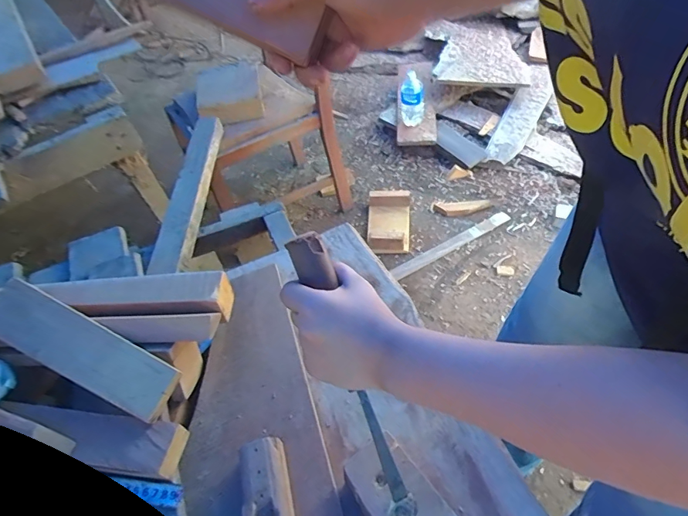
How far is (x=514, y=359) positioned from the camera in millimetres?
292

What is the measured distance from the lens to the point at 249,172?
191.9 centimetres

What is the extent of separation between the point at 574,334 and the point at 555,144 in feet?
4.961

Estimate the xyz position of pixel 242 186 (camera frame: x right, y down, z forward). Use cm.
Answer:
(-42.9, -30.6, 189.4)

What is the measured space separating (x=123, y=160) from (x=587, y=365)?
1067mm

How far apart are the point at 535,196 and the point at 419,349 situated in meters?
1.515

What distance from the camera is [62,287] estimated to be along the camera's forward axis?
54.9 cm

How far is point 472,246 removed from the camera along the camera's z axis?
152.3 centimetres

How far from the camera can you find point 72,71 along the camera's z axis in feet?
3.434

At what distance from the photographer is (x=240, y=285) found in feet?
2.103

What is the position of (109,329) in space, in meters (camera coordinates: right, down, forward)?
(-0.262, 0.080, 0.502)

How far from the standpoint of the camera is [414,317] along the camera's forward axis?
0.592 meters

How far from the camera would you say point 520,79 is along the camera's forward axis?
6.086ft

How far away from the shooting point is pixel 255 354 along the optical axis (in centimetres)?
57.1

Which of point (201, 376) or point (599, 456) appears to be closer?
point (599, 456)

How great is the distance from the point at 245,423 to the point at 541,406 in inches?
13.80

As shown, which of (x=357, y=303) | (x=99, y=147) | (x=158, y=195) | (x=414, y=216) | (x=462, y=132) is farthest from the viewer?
(x=462, y=132)

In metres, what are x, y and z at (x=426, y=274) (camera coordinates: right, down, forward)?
(0.278, 0.055, 1.460)

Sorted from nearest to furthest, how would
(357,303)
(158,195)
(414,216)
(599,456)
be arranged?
(599,456)
(357,303)
(158,195)
(414,216)

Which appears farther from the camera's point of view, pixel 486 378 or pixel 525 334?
pixel 525 334

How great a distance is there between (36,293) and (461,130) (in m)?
1.770

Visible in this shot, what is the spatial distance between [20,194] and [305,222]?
0.944m

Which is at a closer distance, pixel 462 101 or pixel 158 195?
pixel 158 195
